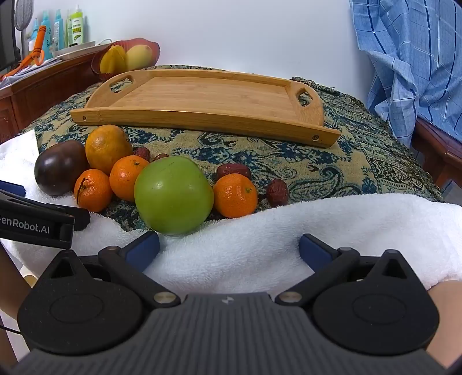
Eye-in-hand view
If the wrist camera were rolled a full turn about its viewing axis before the shot, which side of the green apple would the dark purple fruit located at column 58, row 167 appear on, right or left?
left
Of the two upright gridlines in a rule-of-thirds overlay, which one, left or right, is more distant from the red bowl located at column 127, row 44?
right
